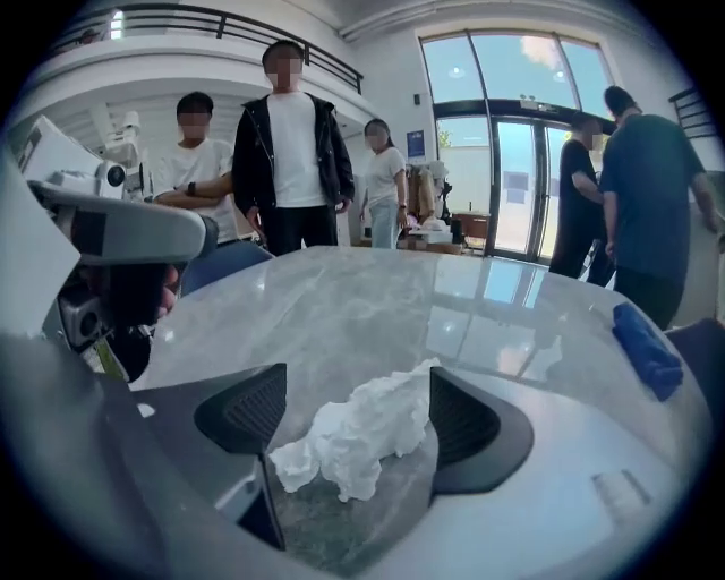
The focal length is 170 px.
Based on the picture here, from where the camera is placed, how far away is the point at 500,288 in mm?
284

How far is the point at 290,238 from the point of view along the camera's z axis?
752 millimetres

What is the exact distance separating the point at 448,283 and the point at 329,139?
84.5 centimetres

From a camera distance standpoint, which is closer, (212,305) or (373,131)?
(212,305)

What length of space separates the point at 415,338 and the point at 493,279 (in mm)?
265

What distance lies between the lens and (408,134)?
2227 millimetres

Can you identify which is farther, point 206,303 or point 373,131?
point 373,131

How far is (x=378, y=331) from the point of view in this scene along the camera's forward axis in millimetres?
218

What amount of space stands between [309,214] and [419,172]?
217.9 centimetres

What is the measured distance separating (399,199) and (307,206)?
2.404ft

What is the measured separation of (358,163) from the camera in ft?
9.223

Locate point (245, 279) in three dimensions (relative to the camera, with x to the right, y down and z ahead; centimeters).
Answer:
(-33.2, -1.6, 44.2)

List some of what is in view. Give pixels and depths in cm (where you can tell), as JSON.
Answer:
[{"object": "tissue", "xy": [364, 436]}, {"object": "white shirt", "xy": [288, 158], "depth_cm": 61.2}]

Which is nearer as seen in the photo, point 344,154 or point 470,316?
point 470,316

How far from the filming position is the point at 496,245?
242.1 centimetres

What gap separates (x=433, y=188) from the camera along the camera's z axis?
6.875 feet

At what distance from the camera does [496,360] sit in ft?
0.486

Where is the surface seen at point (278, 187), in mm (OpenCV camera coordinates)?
(-359, -427, 650)
